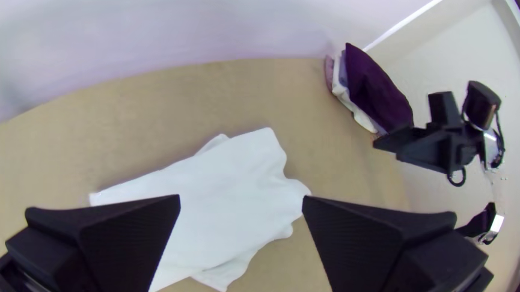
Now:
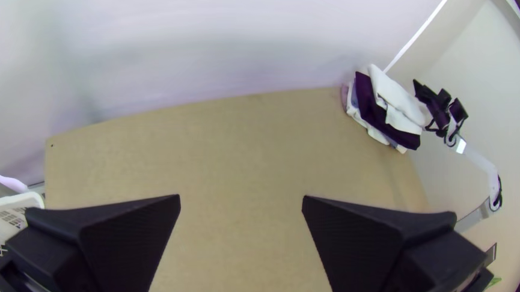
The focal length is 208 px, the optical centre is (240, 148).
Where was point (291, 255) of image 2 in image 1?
[262, 280]
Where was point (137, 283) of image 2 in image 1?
on the gripper
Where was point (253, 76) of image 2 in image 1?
[215, 38]
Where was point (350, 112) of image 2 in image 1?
[336, 91]
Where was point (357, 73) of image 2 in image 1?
[348, 45]
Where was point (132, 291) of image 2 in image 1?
on the gripper
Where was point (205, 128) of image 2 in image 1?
[142, 114]
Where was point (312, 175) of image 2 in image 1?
[288, 176]
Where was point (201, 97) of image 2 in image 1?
[145, 65]
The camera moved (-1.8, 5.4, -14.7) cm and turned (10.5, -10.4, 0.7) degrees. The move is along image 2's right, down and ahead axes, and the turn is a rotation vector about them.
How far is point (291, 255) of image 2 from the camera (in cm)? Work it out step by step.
Same point in image 1: (262, 280)
Lens distortion: too large to triangulate
Depth ~ 40.2 cm
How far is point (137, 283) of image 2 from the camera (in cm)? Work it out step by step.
Same point in image 1: it moves with the camera, so can't triangulate
Depth ~ 6.2 cm
